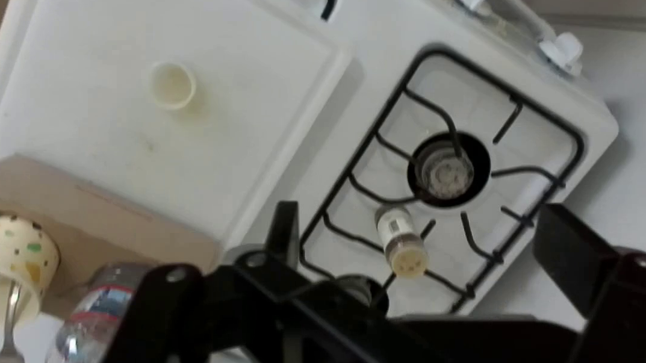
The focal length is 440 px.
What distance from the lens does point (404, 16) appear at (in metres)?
0.439

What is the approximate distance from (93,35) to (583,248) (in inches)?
16.59

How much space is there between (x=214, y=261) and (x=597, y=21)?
718 mm

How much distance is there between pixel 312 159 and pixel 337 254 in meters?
0.126

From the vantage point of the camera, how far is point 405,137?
0.490m

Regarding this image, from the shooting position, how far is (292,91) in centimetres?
42.9

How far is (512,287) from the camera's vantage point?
0.565 m

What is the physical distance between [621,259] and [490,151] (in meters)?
0.405

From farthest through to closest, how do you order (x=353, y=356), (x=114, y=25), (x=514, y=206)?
(x=514, y=206)
(x=114, y=25)
(x=353, y=356)

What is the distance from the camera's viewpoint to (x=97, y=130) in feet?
1.426

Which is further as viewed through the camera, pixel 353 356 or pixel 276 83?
pixel 276 83

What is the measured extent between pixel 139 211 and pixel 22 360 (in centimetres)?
15.5

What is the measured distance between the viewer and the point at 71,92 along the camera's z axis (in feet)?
1.380

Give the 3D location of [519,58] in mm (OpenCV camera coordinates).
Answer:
(214, -134, 475)

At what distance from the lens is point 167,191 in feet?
1.509

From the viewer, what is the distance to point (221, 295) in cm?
11.2

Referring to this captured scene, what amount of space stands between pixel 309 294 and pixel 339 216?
421 mm

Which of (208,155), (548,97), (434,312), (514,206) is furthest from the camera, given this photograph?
(434,312)

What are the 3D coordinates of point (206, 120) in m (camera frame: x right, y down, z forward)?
(-0.114, -0.060, 0.434)

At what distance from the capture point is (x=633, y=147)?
523 mm

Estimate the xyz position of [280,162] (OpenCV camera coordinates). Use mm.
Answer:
(-44, -20, 457)

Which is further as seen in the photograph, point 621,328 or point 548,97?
point 548,97

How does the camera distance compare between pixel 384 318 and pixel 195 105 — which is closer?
pixel 384 318
